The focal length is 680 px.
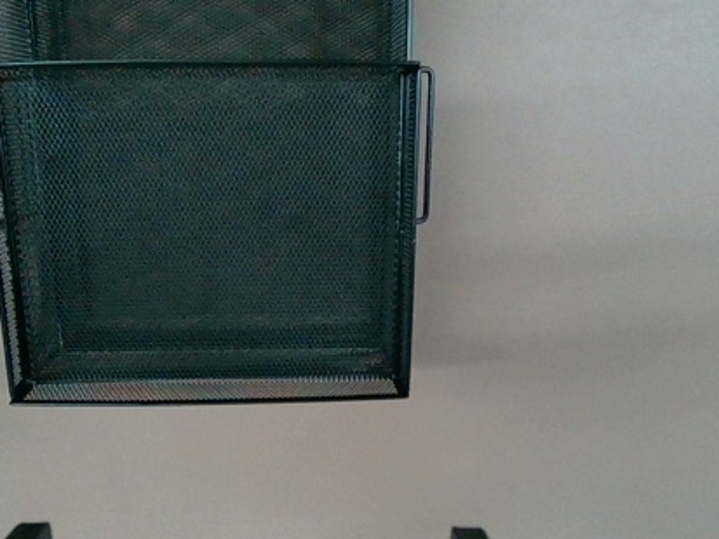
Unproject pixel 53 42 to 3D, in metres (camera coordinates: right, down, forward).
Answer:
(-0.225, -0.167, 0.482)

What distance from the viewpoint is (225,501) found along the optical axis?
58.2cm

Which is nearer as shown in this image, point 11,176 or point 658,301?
point 11,176

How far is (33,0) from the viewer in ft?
1.455

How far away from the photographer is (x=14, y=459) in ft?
1.809

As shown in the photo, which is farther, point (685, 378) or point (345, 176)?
point (685, 378)

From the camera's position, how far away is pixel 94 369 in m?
0.427

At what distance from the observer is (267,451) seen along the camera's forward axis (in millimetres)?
576

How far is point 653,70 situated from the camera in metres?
0.547

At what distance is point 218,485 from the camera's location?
1.898 feet

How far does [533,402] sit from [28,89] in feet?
1.515

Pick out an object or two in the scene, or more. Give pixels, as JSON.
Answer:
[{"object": "black wire-mesh stacked tray", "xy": [197, 139]}]

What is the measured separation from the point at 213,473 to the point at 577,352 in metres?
0.332

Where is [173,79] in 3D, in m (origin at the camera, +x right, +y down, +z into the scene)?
(-0.112, -0.114, 0.399)

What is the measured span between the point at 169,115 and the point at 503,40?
0.258 meters

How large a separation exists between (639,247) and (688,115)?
0.109m

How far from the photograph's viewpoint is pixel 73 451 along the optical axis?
556mm

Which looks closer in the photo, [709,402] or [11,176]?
[11,176]
